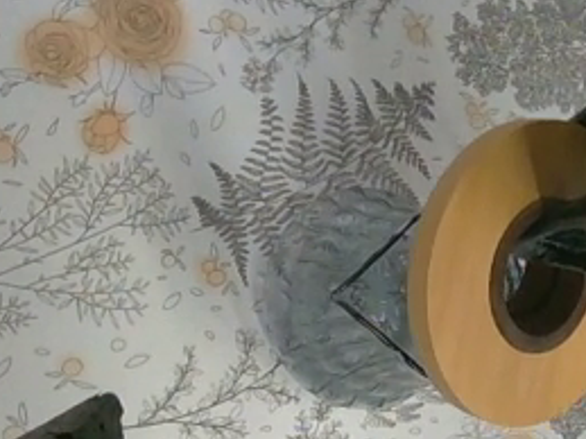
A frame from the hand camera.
### which is deeper pixel (48, 134) or pixel (440, 308)
pixel (48, 134)

### Tell me the distance between pixel (164, 155) and pixel (141, 184).
approximately 1.8 centimeters

### How far does the camera sit from pixel (505, 175)?
approximately 31.8 centimeters

